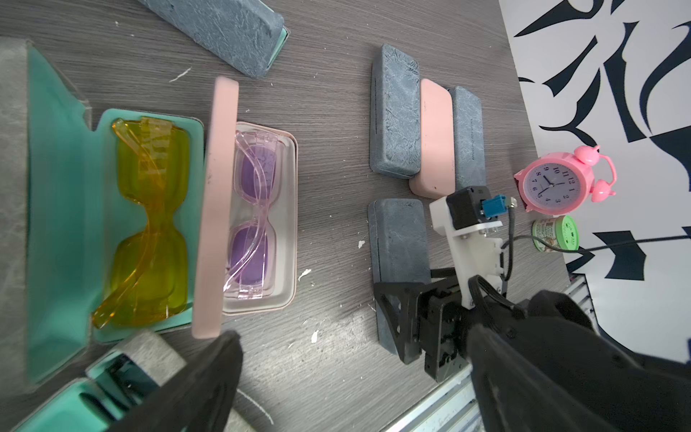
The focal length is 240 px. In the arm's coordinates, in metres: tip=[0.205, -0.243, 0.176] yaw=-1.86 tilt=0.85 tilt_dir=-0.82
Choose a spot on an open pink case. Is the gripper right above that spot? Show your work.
Open pink case: at (287, 225)
Going straight down, the gripper lands at: (268, 301)
Gap right in the picture ≈ 0.014 m
Gap up in the picture ≈ 0.069 m
Picture right, in the arm's axes = (cos(yaw), sin(yaw)) = (cos(-1.86), sin(-1.86)) = (-0.285, -0.958)
Picture up, in the arm's axes = (-sin(yaw), cos(yaw)) = (0.958, -0.285)
Move = gap right × picture right + gap up × picture up = 0.014 × (-0.285, -0.958) + 0.069 × (0.958, -0.285) = (0.062, -0.033) m
New position = tip + move = (0.205, -0.243) + (0.062, -0.033) = (0.267, -0.276) m
Distance to move = √(0.062² + (-0.033)²) = 0.070 m
Lined up (within 0.02 m)? 0.070 ≥ 0.02, so no
